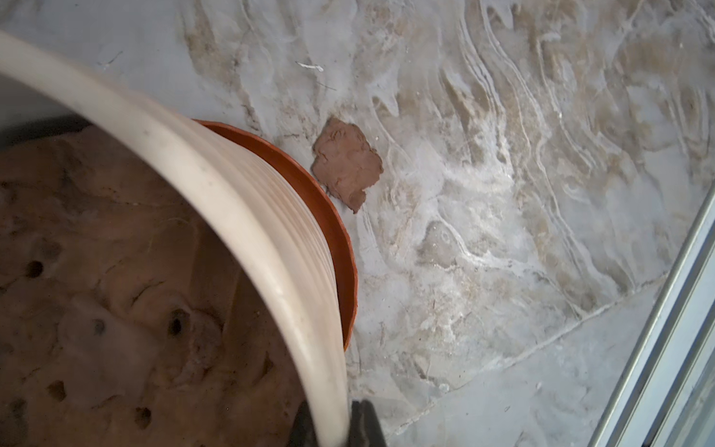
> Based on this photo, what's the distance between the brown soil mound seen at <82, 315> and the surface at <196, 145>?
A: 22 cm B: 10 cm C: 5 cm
B
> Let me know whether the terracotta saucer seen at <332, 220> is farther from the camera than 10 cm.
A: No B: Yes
B
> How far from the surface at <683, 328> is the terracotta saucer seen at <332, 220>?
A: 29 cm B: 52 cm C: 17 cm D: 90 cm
A
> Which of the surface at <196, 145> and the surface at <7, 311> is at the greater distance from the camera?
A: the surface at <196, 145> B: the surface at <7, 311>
B
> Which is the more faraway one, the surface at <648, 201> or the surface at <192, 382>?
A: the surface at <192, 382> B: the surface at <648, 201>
B
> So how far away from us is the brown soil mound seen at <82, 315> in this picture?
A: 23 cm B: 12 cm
B
